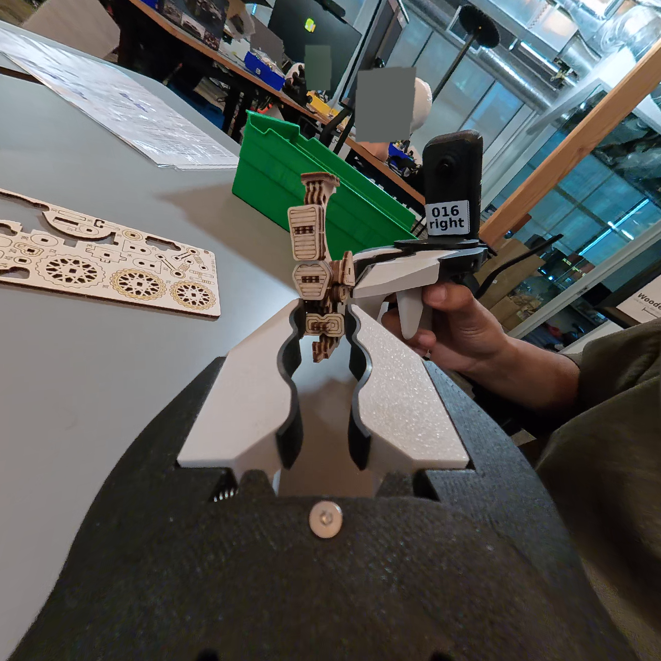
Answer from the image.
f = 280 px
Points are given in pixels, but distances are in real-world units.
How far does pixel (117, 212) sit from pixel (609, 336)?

It's about 20.0 in.

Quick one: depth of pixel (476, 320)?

Depth: 9.7 in.

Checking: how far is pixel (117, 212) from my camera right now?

Maybe 9.7 in.

